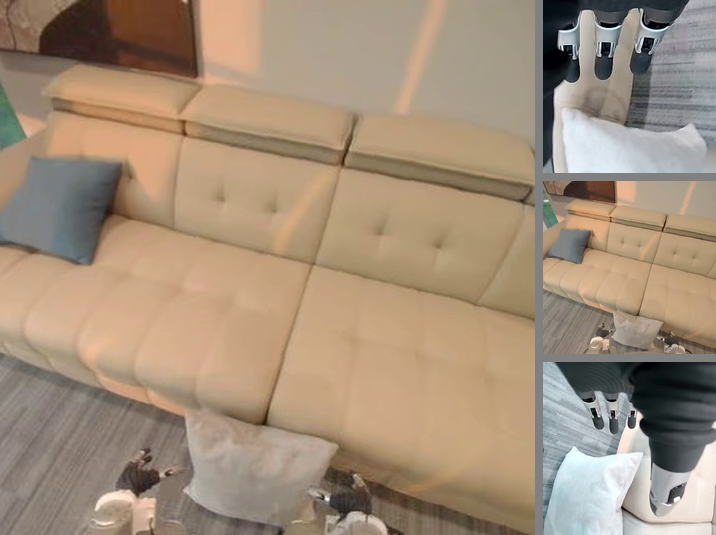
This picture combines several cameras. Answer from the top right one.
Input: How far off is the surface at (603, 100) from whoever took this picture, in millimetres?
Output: 489
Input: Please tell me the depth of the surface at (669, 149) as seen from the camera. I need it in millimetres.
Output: 419
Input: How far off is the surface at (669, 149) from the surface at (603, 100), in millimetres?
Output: 169
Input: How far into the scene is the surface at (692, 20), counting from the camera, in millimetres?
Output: 667
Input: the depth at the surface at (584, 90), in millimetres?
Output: 437
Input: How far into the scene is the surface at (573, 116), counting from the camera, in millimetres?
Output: 353
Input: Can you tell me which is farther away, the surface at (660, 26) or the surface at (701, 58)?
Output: surface at (701, 58)
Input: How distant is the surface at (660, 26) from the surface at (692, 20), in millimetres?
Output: 567
